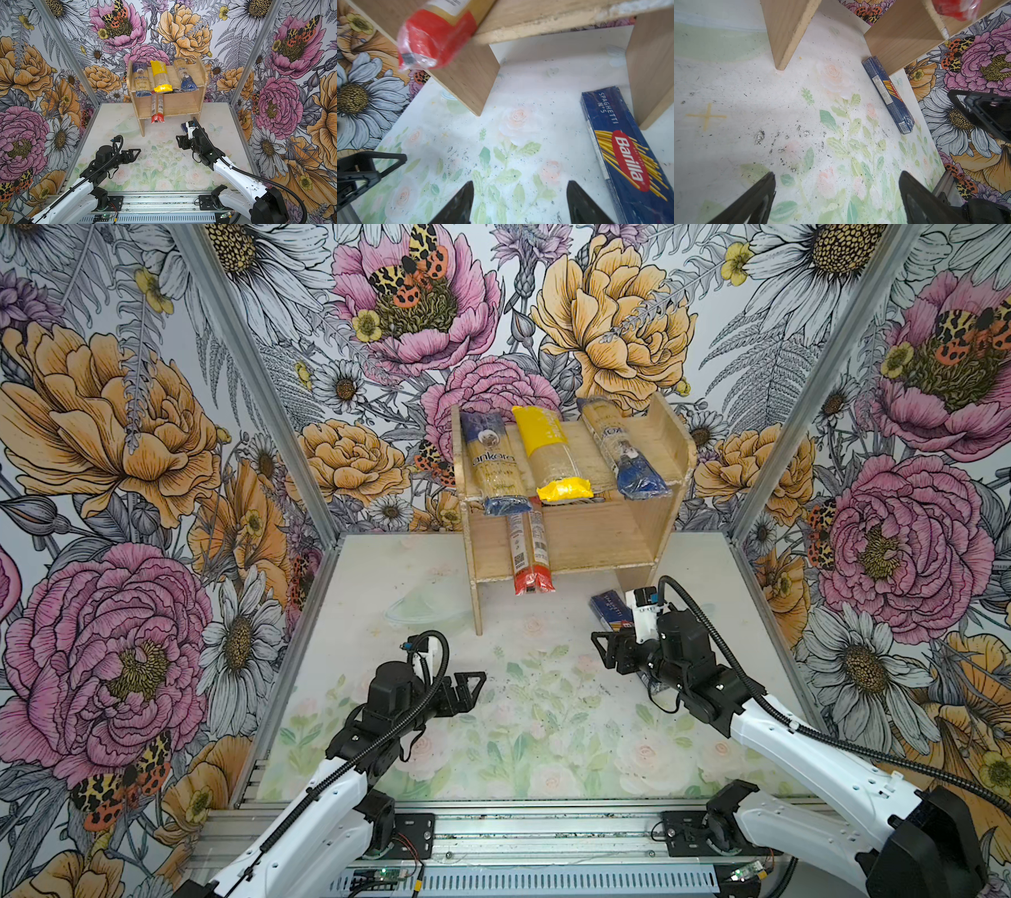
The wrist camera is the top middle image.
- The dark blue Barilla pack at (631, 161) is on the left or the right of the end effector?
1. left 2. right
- 2.
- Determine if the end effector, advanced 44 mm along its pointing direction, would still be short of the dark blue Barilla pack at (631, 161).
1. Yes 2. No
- 1.
